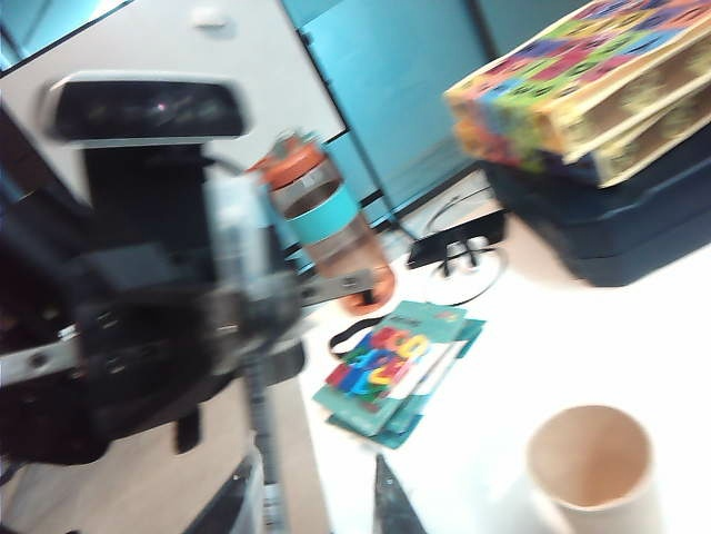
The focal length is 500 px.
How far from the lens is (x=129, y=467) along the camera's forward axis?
2271 millimetres

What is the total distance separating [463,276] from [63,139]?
0.588 m

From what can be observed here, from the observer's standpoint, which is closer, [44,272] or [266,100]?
[44,272]

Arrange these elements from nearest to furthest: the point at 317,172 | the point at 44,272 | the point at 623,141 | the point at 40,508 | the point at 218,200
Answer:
the point at 218,200
the point at 44,272
the point at 623,141
the point at 317,172
the point at 40,508

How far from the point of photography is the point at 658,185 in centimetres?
49.3

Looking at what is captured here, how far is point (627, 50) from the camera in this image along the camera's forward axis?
1.703 feet

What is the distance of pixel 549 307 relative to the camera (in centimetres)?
56.7

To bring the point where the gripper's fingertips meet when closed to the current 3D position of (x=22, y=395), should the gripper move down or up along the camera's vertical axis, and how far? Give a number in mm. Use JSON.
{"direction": "down", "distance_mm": 30}

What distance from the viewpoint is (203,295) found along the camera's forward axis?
0.139 meters

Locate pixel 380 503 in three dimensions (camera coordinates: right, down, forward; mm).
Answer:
(3, 39, 83)

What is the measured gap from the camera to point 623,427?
31.9cm

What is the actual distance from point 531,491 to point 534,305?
0.233m

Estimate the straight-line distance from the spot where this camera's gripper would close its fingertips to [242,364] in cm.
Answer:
4.8

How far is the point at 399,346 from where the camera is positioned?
58.4cm

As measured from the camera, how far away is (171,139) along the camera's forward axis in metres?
0.197

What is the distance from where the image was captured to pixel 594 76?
51.4 centimetres

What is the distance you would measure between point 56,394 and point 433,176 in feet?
9.368

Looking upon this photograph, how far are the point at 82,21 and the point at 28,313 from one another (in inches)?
98.30

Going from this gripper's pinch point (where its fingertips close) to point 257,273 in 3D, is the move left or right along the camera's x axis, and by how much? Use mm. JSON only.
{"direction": "left", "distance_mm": 18}

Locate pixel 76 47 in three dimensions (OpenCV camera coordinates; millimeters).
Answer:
(-1153, -879, 2044)

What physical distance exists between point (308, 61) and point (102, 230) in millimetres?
2296

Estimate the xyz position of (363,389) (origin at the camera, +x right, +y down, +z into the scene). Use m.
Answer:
(0.002, 0.137, 0.555)

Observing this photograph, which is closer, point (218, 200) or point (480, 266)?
point (218, 200)

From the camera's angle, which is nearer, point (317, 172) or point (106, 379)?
point (106, 379)

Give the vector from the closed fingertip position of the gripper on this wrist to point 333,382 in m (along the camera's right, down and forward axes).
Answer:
(-0.024, 0.101, 0.502)

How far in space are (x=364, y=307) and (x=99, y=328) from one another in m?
0.602

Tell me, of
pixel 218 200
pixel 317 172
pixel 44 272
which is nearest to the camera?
pixel 218 200
